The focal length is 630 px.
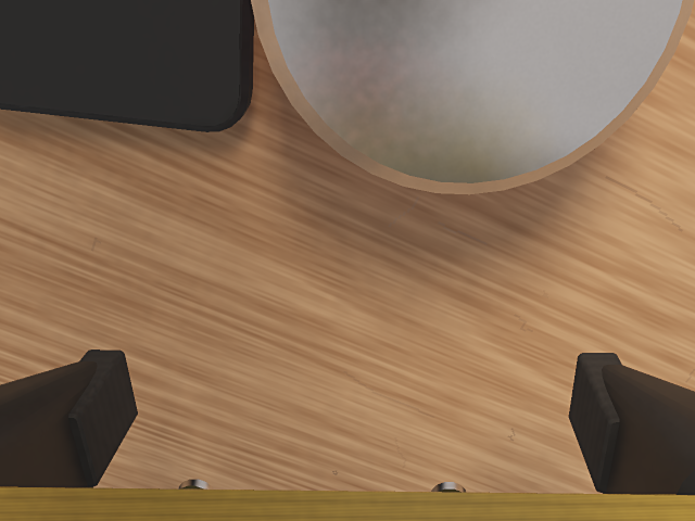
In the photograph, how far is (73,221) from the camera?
17.9cm

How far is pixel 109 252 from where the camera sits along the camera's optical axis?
183 millimetres

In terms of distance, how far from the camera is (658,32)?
0.12 m

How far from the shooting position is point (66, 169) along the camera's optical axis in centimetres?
17.2

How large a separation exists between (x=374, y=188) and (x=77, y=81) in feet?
0.25

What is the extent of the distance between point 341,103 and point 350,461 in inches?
5.27

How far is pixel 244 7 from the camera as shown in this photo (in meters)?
0.14

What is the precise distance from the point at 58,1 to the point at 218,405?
12.4cm

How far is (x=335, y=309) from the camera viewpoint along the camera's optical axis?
18.7 cm

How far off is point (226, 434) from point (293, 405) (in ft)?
0.09

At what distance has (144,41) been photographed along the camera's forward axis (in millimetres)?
148

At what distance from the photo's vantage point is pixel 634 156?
16.1 cm

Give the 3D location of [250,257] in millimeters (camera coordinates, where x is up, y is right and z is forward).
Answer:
(1, -28, 181)

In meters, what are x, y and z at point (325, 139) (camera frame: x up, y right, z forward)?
(0.025, -0.005, 0.132)

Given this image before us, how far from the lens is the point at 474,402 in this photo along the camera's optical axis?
7.87 inches

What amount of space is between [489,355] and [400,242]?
48 millimetres

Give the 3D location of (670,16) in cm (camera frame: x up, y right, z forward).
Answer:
(4.5, 6.0, 11.4)
